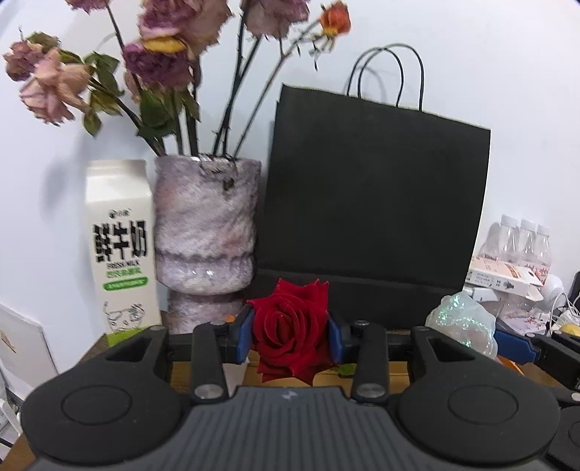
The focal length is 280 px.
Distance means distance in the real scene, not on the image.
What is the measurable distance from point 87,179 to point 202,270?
16.0cm

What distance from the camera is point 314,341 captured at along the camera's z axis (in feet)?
0.392

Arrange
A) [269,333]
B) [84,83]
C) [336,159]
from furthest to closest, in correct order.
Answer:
[336,159]
[84,83]
[269,333]

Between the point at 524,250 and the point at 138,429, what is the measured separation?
1.972ft

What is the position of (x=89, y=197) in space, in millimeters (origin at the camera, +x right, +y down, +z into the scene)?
(-194, -38, 215)

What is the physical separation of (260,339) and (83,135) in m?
0.476

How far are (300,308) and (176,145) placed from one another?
0.244 metres

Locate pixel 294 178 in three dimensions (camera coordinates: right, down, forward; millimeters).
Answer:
(5, -58, 276)

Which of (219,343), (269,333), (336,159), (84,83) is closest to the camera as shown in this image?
(219,343)

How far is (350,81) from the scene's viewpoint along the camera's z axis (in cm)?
34.5

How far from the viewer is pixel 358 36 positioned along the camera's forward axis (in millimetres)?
327

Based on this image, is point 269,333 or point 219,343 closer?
point 219,343

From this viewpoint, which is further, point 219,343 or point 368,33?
point 368,33

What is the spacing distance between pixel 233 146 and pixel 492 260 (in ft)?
1.459

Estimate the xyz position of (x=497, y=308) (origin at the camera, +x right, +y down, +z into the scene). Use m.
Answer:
(0.313, 0.107, 0.318)

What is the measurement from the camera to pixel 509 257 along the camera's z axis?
15.08 inches

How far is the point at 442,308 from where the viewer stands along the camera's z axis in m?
0.152

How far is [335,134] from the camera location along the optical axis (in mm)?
267

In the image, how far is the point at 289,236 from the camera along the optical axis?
0.946ft

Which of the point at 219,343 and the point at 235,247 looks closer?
the point at 219,343

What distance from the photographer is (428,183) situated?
0.269 m

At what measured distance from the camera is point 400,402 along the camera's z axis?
5.2 centimetres

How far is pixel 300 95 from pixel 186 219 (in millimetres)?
172
